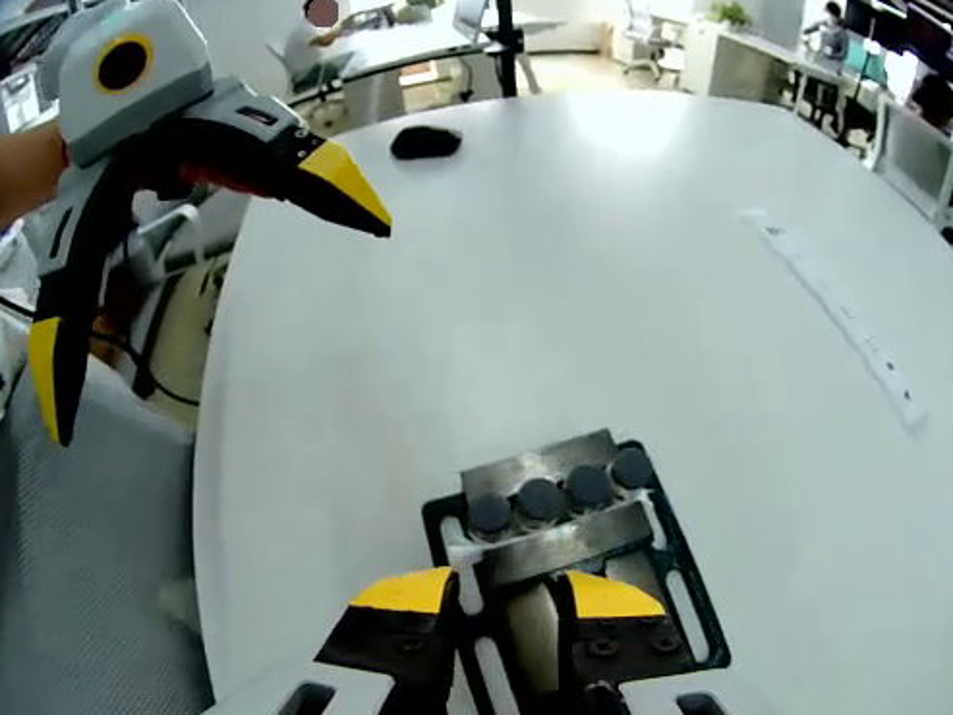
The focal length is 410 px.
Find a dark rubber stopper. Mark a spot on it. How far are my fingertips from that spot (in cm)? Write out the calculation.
Where the fingertips would meet: pixel (511, 565), depth ≈ 12.5 cm
Dark rubber stopper: pixel (542, 499), depth ≈ 16.6 cm
Forward = object depth - fingertip depth = 16.6 - 12.5 = 4.1 cm
Right of the fingertips ≈ 1.4 cm
Down from the fingertips ≈ -1.1 cm
Distance = sqrt(forward^2 + right^2 + down^2) = sqrt(4.1^2 + 1.4^2 + (-1.1)^2) = 4.5 cm
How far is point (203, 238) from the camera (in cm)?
103.4
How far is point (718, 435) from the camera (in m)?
0.24
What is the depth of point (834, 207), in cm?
41.3
